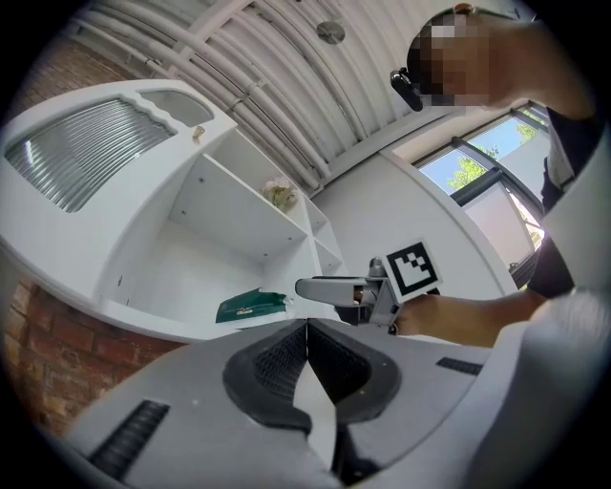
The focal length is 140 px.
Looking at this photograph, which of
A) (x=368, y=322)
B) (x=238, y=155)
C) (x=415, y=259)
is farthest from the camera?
(x=238, y=155)

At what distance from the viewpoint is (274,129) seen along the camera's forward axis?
1.183m

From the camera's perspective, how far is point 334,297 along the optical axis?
181 millimetres

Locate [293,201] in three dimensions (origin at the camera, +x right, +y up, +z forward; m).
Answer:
(-0.060, 0.198, 0.662)

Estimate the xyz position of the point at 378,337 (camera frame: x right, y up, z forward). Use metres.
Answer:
(0.043, -0.056, 0.071)

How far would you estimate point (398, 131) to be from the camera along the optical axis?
1207 mm

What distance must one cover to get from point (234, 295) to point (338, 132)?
5.974 feet

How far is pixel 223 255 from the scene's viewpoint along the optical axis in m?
0.454

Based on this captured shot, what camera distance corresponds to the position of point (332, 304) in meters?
0.183

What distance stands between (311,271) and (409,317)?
0.995ft

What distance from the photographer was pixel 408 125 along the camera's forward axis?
3.759 feet

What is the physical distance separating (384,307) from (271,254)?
47.1cm

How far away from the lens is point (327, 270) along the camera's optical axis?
2.418 feet

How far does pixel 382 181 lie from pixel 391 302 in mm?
1383

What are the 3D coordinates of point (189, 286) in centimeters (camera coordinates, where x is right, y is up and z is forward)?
(-31.2, -11.3, 31.6)

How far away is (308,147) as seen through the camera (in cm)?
109.9

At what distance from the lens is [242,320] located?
24.3 centimetres

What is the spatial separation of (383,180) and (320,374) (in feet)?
4.908

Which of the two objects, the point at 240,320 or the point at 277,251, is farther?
the point at 277,251

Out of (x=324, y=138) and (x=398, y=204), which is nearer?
(x=398, y=204)

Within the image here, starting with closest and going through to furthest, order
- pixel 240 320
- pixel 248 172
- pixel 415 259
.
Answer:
pixel 415 259, pixel 240 320, pixel 248 172

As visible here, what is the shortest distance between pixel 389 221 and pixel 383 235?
5.22 inches
